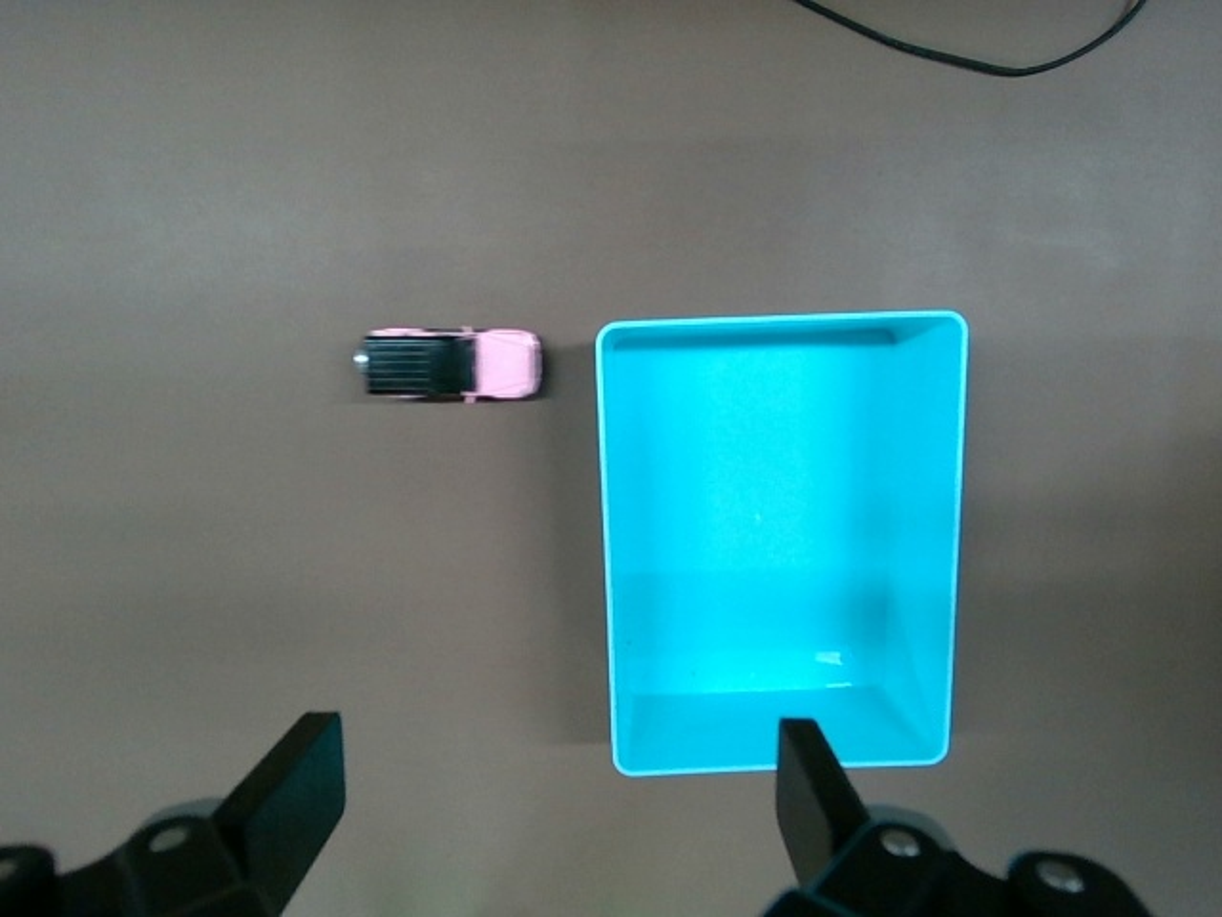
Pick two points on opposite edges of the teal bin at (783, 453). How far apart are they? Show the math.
Actual size: about 26.2 cm
Opposite edges: (605, 548), (957, 538)
Apparent size = sqrt((957 - 605)^2 + (548 - 538)^2) = 352 px
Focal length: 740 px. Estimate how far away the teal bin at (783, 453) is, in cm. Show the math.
Depth = focal length * actual size / apparent size = 740 * 26.2 / 352 = 55.1 cm
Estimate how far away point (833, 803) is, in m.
0.115
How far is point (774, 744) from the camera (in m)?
0.553
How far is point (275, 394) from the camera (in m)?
0.581
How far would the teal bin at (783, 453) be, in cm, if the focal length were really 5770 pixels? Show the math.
Depth = focal length * actual size / apparent size = 5770 * 26.2 / 352 = 429.5 cm
